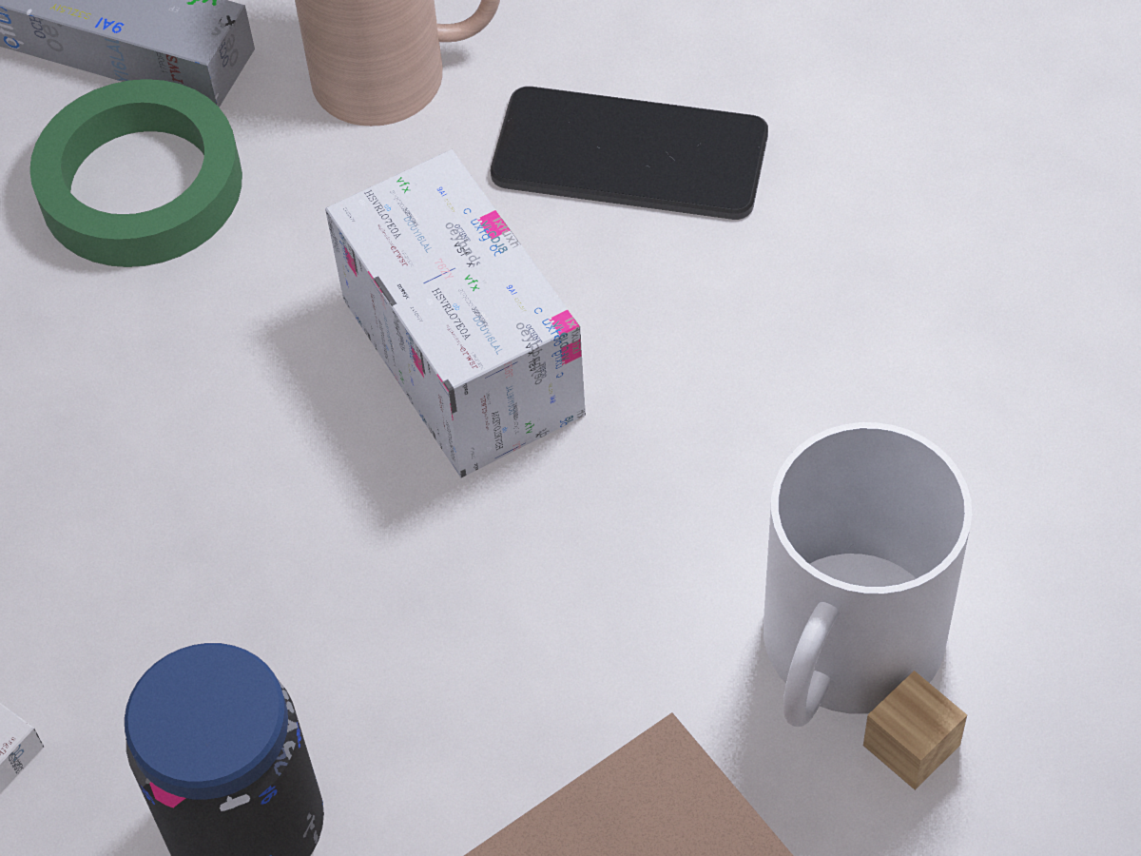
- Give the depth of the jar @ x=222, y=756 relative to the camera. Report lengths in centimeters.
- 95.3 centimetres
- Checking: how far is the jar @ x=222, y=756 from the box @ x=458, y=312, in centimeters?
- 26.2 centimetres
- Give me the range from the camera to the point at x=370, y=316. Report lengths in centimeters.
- 117.3 centimetres
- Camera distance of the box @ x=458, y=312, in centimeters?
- 111.4 centimetres
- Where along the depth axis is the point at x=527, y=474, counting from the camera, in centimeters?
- 115.5 centimetres
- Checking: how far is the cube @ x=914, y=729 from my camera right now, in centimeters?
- 103.8 centimetres
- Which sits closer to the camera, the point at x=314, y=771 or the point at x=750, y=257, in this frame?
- the point at x=314, y=771
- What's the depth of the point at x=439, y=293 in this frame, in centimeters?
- 112.1 centimetres
